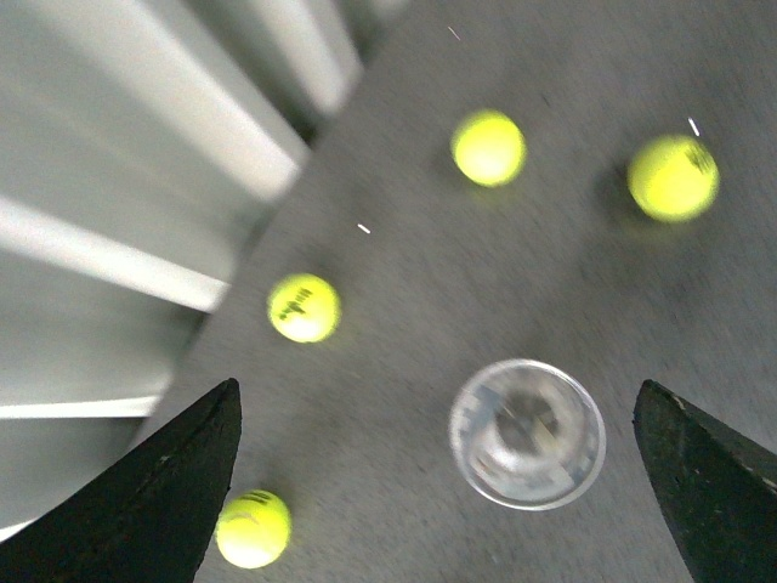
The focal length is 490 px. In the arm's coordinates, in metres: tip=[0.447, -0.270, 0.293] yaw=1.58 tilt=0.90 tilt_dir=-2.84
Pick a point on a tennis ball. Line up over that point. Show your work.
Tennis ball: at (673, 173)
Spot straight below the gripper: (530, 448)
Gap right in the image ≈ 0.135 m
Gap up in the image ≈ 0.220 m
Image right, in the arm's axes = (cos(yaw), sin(yaw)) = (cos(1.58), sin(1.58)) = (-0.009, 1.000)
Image up, in the arm's axes = (-sin(yaw), cos(yaw)) = (-1.000, -0.009)
Move = gap right × image right + gap up × image up = 0.135 × (-0.009, 1.000) + 0.220 × (-1.000, -0.009) = (-0.221, 0.133) m
New position = tip + move = (0.447, -0.270) + (-0.221, 0.133) = (0.226, -0.137) m
Distance to move = √((-0.221)² + 0.133²) = 0.258 m
Lined up before the move (within 0.02 m)? 0.258 ≥ 0.02, so no
